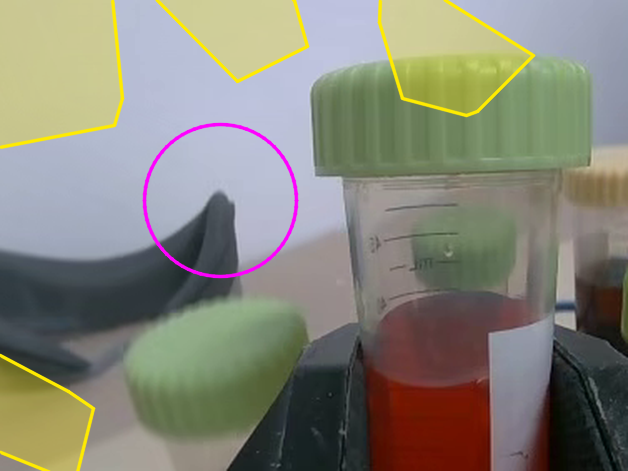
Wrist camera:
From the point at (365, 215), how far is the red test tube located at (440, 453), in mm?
Around 29 mm, point to point.
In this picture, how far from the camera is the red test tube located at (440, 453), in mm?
Looks like 73 mm.
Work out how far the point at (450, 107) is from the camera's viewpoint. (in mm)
66 mm, roughly.
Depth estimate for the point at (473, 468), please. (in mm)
It's about 72 mm away.
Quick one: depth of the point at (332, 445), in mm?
About 64 mm.
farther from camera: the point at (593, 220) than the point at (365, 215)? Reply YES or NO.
YES
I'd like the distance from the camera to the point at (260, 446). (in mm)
It's 67 mm away.
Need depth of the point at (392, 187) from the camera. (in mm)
Maybe 72 mm.
